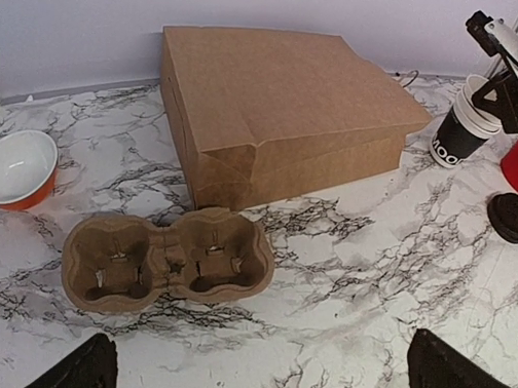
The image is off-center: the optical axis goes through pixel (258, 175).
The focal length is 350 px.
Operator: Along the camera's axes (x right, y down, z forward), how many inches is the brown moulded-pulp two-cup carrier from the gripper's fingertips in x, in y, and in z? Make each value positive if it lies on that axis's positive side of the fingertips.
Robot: (-2.1, 1.6, 11.2)
